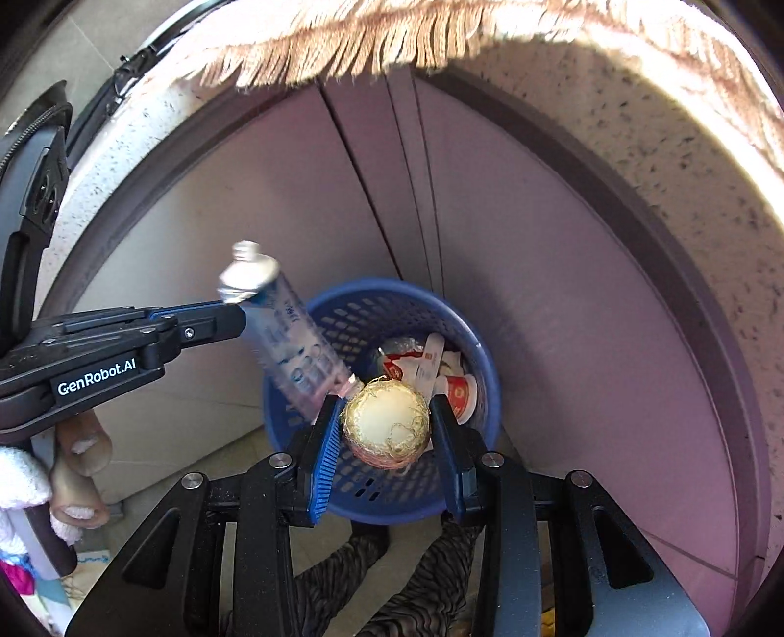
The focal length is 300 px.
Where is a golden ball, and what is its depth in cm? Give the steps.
Position in the image: (387, 423)
Edge pixels: (367, 464), (407, 384)
Apparent size = √((407 - 367)² + (464 - 384)²) = 89 px
Actual size ≈ 3.4 cm
Distance = focal length × actual size / apparent size = 300 × 3.4 / 89 = 11.5 cm
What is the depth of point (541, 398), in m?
0.299
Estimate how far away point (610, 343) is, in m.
0.139
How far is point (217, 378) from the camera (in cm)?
42.2
